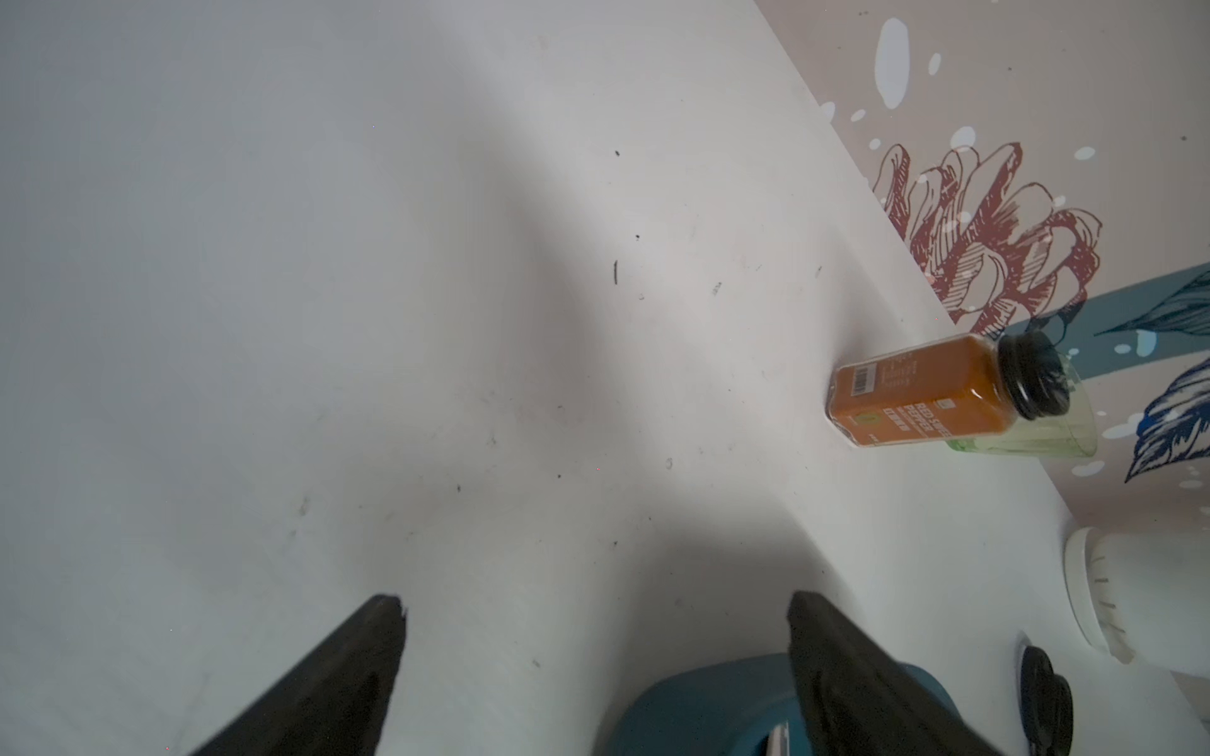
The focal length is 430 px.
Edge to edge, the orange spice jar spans 53mm.
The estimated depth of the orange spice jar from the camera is 229mm.
